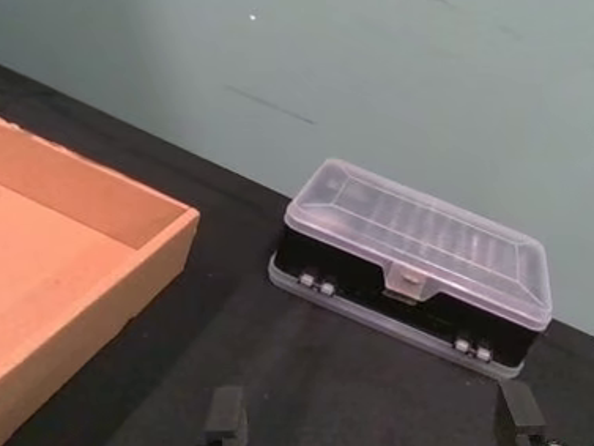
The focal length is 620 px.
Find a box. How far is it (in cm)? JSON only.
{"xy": [440, 278], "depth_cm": 33.3}
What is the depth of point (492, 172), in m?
0.681
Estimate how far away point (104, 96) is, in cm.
82.5
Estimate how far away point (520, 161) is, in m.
0.665
